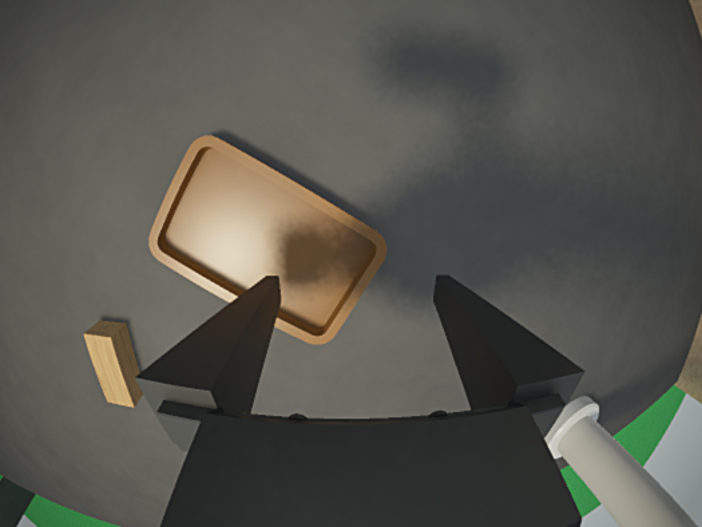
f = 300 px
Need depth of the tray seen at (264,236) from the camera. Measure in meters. 0.171
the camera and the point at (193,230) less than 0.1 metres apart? No
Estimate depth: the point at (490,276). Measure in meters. 0.202
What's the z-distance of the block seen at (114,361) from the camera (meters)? 0.157
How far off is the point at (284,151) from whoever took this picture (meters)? 0.163
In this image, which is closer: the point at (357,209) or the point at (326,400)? point at (357,209)
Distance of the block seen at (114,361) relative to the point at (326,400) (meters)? 0.157
